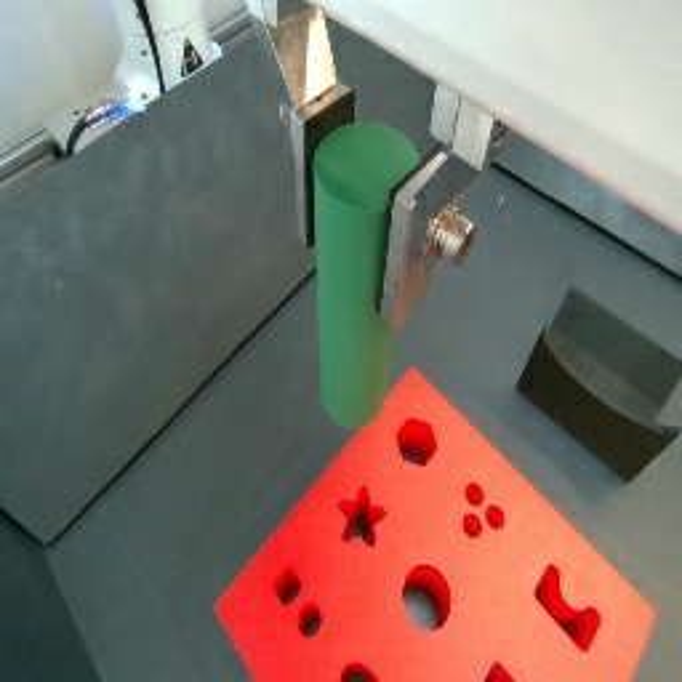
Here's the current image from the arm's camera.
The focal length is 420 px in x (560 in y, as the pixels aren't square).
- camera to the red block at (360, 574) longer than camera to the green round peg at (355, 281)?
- Yep
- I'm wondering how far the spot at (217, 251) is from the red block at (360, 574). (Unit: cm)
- Approx. 28.6 cm
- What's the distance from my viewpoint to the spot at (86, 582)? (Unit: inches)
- Approx. 14.4 in
